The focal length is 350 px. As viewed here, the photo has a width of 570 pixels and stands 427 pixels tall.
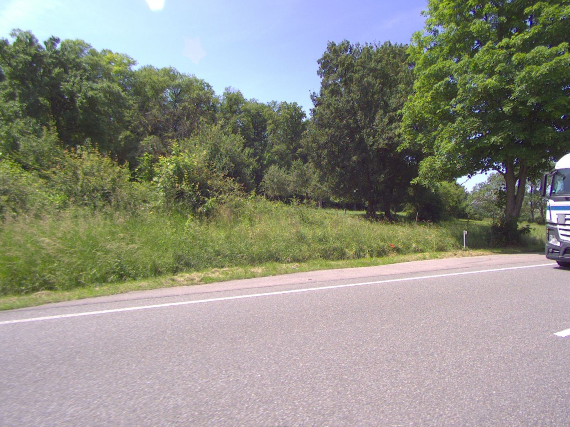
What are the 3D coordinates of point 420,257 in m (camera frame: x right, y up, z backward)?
(5.30, -1.64, -13.78)

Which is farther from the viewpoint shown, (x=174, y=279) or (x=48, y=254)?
(x=48, y=254)

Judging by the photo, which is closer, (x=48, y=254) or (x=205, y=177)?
(x=48, y=254)

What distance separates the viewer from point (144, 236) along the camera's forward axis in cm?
1078

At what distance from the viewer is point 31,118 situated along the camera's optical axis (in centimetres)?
2637

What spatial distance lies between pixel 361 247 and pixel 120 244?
33.5 feet

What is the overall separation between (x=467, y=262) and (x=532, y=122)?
848 centimetres

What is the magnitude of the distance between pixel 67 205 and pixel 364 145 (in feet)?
69.1

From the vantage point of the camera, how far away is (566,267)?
10.8m

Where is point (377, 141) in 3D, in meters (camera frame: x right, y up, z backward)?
(8.05, 6.01, -30.70)

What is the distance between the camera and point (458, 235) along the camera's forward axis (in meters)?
20.9

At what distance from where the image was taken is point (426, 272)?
30.2 feet

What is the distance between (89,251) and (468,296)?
907 centimetres

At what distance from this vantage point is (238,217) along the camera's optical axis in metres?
14.9

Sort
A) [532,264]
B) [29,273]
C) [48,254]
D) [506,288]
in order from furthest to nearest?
[532,264], [48,254], [29,273], [506,288]

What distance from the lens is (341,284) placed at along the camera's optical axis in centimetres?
746

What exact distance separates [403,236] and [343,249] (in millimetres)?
5856

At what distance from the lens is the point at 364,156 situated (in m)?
28.2

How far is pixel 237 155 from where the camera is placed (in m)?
31.2

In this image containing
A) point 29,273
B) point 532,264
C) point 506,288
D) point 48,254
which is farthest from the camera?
point 532,264

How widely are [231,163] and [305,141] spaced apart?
21.2 ft

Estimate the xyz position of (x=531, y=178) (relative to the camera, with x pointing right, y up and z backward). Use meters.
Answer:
(15.44, 2.13, -22.23)
